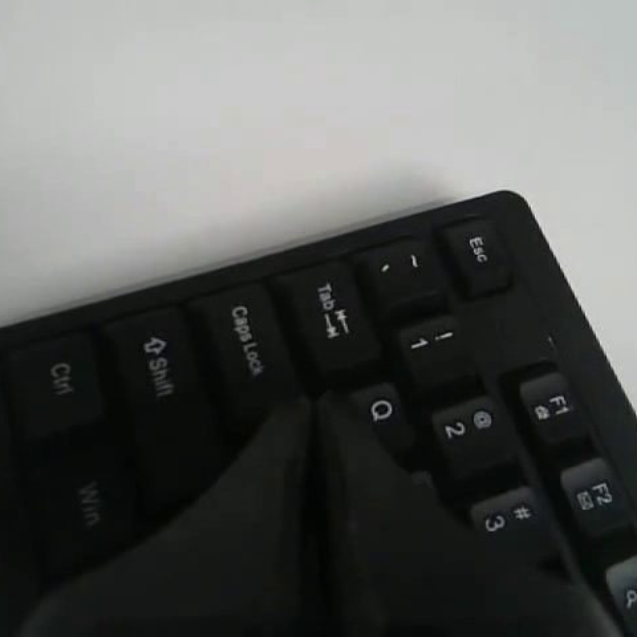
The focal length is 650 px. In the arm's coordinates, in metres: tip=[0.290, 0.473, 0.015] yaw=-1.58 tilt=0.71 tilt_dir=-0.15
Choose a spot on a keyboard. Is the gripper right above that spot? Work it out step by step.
Keyboard: pixel (80, 465)
Going straight down, the gripper lands at: (294, 483)
Gap right in the picture ≈ -0.043 m
Gap up in the picture ≈ 0.002 m
Picture right, in the arm's axes = (cos(yaw), sin(yaw)) = (cos(-1.58), sin(-1.58)) = (-0.009, -1.000)
Picture up, in the arm's axes = (-sin(yaw), cos(yaw)) = (1.000, -0.009)
Move = gap right × picture right + gap up × picture up = -0.043 × (-0.009, -1.000) + 0.002 × (1.000, -0.009) = (0.002, 0.043) m
Goal = tip + move = (0.290, 0.473) + (0.002, 0.043) = (0.292, 0.516) m
Distance to move = √(0.002² + 0.043²) = 0.043 m
Lined up (within 0.02 m)? 0.043 ≥ 0.02, so no
